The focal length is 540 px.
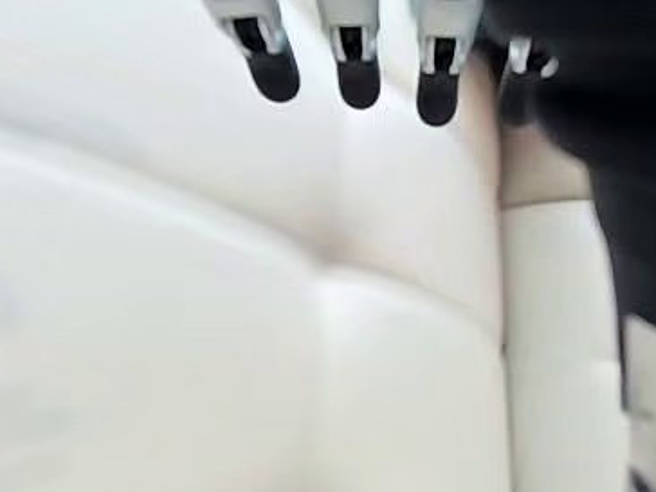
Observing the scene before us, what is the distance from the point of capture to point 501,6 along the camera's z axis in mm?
54

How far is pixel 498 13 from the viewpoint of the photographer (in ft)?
0.183

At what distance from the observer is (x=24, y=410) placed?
0.191 metres

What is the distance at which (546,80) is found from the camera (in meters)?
0.058

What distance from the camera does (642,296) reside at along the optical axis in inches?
2.25

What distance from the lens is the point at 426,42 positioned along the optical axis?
5.95 inches

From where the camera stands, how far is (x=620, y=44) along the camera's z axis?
0.150ft

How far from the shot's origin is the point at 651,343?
0.059 m

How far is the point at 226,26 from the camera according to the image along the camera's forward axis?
0.475 ft
